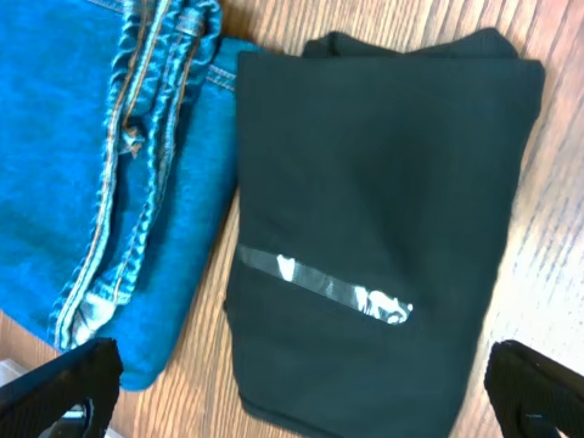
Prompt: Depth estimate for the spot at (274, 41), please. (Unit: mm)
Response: 254 millimeters

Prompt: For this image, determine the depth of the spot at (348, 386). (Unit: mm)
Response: 230 millimeters

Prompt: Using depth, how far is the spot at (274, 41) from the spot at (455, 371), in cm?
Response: 22.4 centimeters

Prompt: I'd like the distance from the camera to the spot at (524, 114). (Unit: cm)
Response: 17.3 centimeters

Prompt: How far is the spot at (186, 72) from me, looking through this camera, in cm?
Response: 24.1 centimeters

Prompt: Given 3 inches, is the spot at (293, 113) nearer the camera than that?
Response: no

